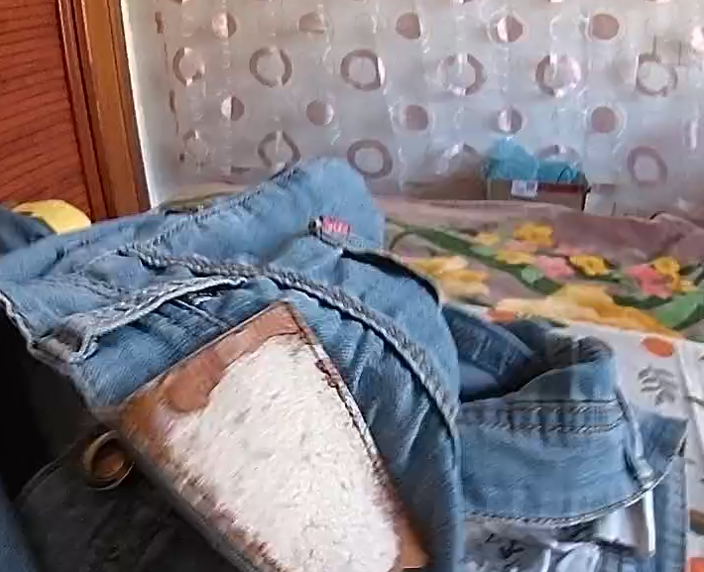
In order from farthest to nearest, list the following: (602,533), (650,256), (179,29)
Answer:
(179,29)
(650,256)
(602,533)

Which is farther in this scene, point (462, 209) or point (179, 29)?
point (179, 29)

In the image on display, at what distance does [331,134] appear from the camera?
6.895 ft

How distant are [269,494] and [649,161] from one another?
1.995m

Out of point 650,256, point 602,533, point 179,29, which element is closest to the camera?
point 602,533

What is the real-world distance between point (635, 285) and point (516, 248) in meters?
0.227

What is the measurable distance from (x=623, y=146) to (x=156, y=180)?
1.692 metres

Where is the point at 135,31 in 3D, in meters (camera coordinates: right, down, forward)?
(-0.778, -0.997, 2.119)

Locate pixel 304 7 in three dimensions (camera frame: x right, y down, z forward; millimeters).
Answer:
(-145, -943, 1939)

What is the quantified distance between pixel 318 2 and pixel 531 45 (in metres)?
0.682

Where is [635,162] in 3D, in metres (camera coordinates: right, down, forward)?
(0.881, -0.433, 1.822)

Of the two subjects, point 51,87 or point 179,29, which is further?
point 179,29

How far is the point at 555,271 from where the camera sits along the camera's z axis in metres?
1.034

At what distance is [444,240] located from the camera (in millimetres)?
1147

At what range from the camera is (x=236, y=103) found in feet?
7.042

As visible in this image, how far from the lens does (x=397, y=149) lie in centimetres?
206.1

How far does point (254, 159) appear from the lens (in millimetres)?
2216

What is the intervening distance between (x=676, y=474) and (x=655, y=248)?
3.473 feet

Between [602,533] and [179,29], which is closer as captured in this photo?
[602,533]

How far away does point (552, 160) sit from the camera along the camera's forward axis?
1894 mm

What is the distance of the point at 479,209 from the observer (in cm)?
129.7

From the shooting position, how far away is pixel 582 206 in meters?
1.760

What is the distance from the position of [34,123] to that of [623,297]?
112.7 centimetres
